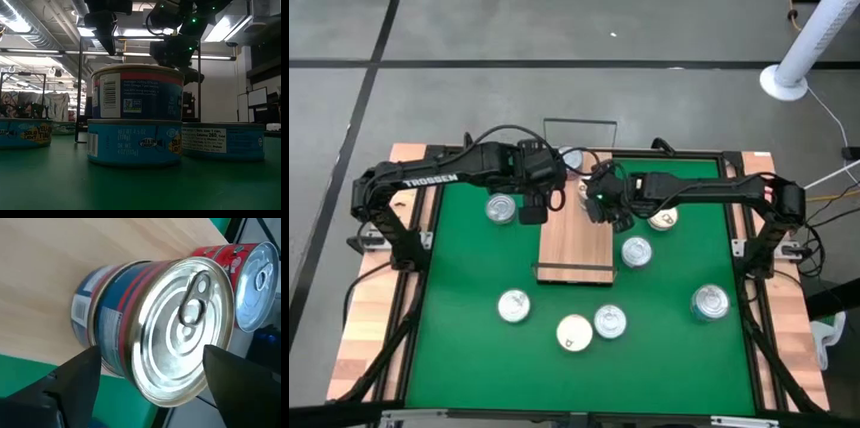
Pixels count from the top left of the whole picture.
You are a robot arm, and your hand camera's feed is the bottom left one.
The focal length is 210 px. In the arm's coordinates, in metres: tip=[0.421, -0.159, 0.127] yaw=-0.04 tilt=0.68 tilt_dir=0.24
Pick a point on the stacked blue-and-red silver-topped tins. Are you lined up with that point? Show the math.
Stacked blue-and-red silver-topped tins: at (149, 334)
Going straight down, the gripper lands at: (147, 355)
Offset right in the image ~ 0.000 m
Offset up in the image ~ 0.012 m
Image right, in the arm's axes = (cos(yaw), sin(yaw)) = (cos(-0.04), sin(-0.04)) = (0.999, -0.040)
Image up, in the arm's axes = (-sin(yaw), cos(yaw)) = (0.040, 0.999)
Move = offset right * image right + offset up * image up = 0.000 * (0.999, -0.040) + 0.012 * (0.040, 0.999) = (0.000, 0.012) m
Goal = tip + move = (0.421, -0.159) + (0.000, 0.012) = (0.421, -0.147) m
Length of the move = sqrt(0.000**2 + 0.012**2) = 0.012 m
Lined up (within 0.02 m)? 0.012 < 0.02, so yes
